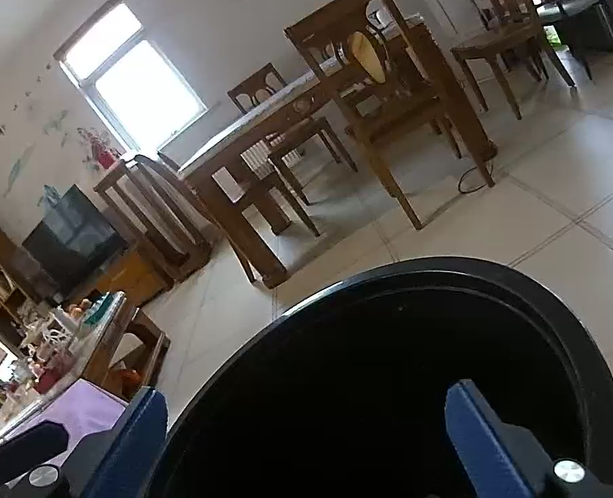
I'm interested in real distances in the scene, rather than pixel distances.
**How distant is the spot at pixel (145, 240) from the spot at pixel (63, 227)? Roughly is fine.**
Approx. 96 cm.

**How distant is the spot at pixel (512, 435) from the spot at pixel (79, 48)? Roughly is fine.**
Approx. 438 cm.

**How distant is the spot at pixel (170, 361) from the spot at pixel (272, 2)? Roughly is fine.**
Approx. 301 cm.

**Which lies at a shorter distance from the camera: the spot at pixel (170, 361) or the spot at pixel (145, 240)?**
The spot at pixel (170, 361).

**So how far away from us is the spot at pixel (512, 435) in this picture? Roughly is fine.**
Approx. 9 cm.

